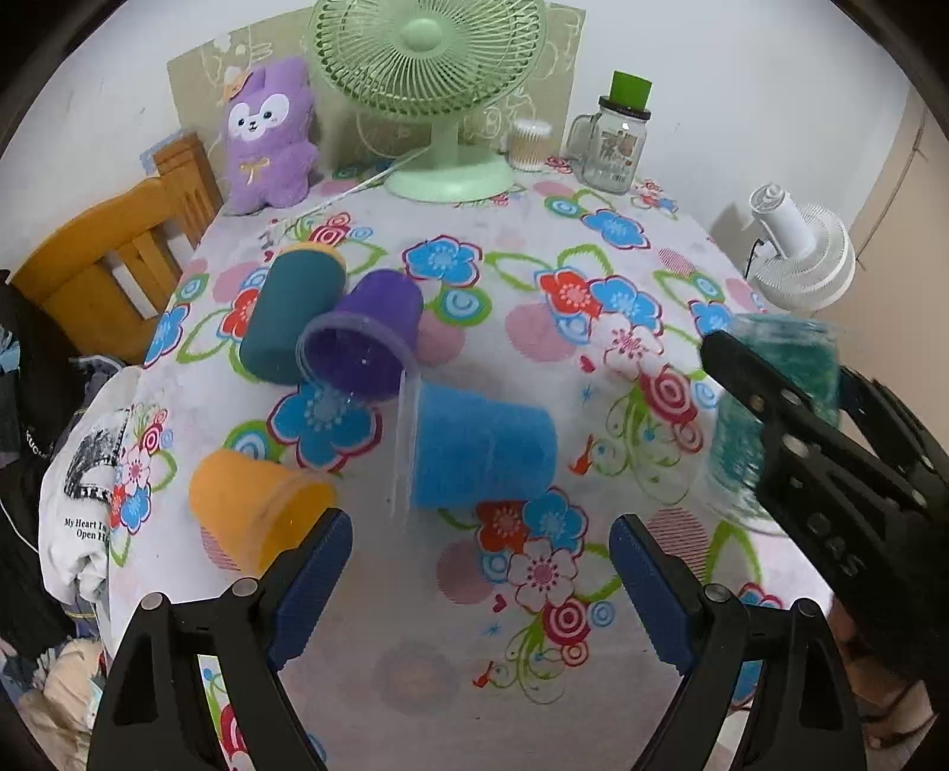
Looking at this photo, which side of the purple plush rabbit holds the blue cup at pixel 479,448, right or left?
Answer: Right.
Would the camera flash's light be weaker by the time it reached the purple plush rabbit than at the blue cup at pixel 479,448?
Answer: Yes.
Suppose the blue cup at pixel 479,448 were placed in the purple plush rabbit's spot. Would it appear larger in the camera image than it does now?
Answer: No.
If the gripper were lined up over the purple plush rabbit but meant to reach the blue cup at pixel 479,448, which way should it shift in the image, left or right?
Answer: Right.
